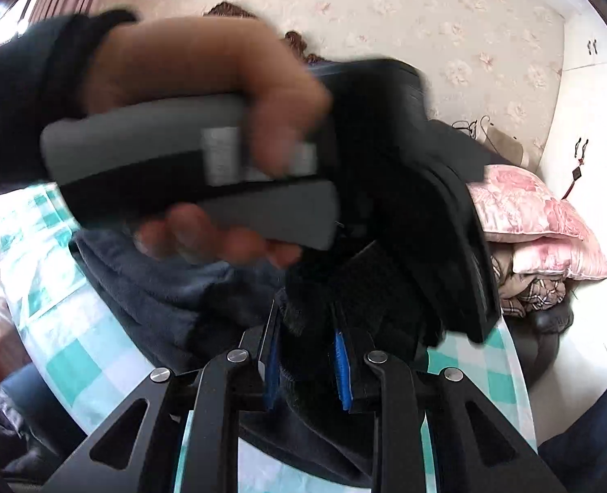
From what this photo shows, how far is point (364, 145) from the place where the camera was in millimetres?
90

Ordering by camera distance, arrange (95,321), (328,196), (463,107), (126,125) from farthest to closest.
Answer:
(463,107)
(95,321)
(328,196)
(126,125)

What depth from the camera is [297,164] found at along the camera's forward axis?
0.095m

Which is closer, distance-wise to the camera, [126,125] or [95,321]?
[126,125]

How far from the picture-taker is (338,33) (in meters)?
1.154

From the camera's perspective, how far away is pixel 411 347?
0.398ft

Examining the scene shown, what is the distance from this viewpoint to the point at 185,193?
0.078 meters

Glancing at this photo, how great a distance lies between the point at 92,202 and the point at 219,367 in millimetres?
70

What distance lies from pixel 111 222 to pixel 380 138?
0.327 ft

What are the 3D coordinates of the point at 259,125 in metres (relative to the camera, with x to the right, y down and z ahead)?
(-0.015, -0.040, 0.076)

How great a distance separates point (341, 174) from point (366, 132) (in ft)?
0.081

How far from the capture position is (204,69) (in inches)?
2.50

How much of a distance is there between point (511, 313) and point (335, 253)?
0.873 metres

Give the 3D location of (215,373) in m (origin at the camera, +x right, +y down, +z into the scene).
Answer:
(-0.029, 0.041, 0.071)

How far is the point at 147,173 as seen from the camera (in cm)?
6.8

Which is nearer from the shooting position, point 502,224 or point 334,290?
point 334,290

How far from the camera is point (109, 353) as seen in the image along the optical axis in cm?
18.2
